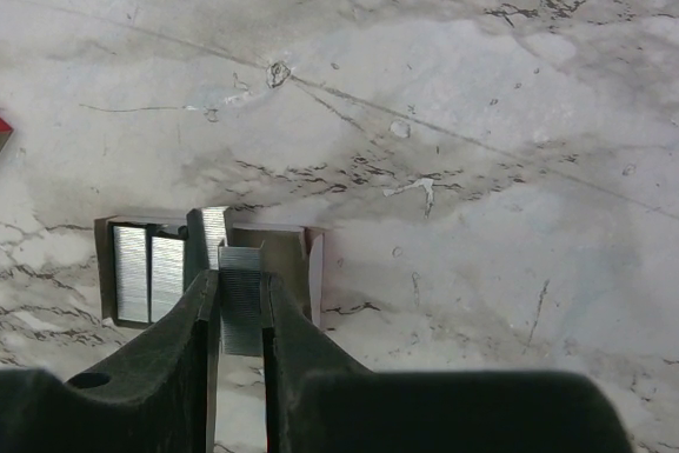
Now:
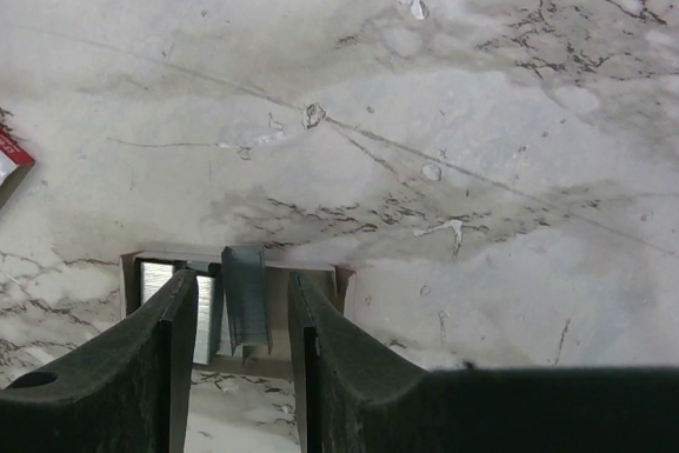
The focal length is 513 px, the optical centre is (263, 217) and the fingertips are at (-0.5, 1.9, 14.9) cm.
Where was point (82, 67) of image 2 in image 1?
[52, 34]
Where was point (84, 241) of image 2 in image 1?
[63, 207]
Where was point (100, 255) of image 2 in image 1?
[79, 221]
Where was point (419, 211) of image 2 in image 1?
[388, 170]
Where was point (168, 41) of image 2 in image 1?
[133, 4]
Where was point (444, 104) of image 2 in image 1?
[411, 57]
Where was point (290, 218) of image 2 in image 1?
[259, 180]
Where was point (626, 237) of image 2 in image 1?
[607, 192]
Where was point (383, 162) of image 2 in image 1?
[350, 120]
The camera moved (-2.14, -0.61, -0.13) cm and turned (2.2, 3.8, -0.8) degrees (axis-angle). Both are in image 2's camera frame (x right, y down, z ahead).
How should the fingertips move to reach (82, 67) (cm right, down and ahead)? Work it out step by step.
Same point in image 1: (52, 34)
Lens distortion: small
Without the rotation = (52, 34) rotated by (-2.2, -3.8, 0.8) degrees = (17, 48)
Parallax in x = 17 − 82 = -65 px
Pixels from centre = 17 − 263 = -246 px
Depth = (focal length × move right − pixels from centre × move ahead) ÷ parallax = (513 × (-2.14) − (-246) × (-0.13)) ÷ (-65) = (-1097.82 − 31.98) ÷ (-65) = -1129.8 ÷ (-65) = 17.4 cm
Right of the camera = (x − centre x) × depth ÷ focal length = (82 − 263) × 17.4 ÷ 513 = -6.1 cm
Down from the camera = (y − centre y) × depth ÷ focal length = (67 − 217) × 17.4 ÷ 513 = -5.1 cm
From the fingertips = (right, down, depth) − fingertips = (-6.1, -5.1, 17.4) − (-0.5, 1.9, 14.9) = (-5.6, -7.0, 2.5) cm
Would closing now pinch that exact spot? no
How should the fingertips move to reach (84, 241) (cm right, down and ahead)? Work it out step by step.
Same point in image 1: (63, 207)
Lens distortion: small
Without the rotation = (63, 207) rotated by (-2.2, -3.8, 0.8) degrees = (23, 224)
Parallax in x = 23 − 84 = -61 px
Pixels from centre = 23 − 263 = -240 px
Depth = (focal length × move right − pixels from centre × move ahead) ÷ parallax = (513 × (-2.14) − (-240) × (-0.13)) ÷ (-61) = (-1097.82 − 31.2) ÷ (-61) = -1129.02 ÷ (-61) = 18.5 cm
Right of the camera = (x − centre x) × depth ÷ focal length = (84 − 263) × 18.5 ÷ 513 = -6.5 cm
Down from the camera = (y − centre y) × depth ÷ focal length = (241 − 217) × 18.5 ÷ 513 = 0.9 cm
From the fingertips = (right, down, depth) − fingertips = (-6.5, 0.9, 18.5) − (-0.5, 1.9, 14.9) = (-6.0, -1.0, 3.6) cm
Would closing now pinch that exact spot? no
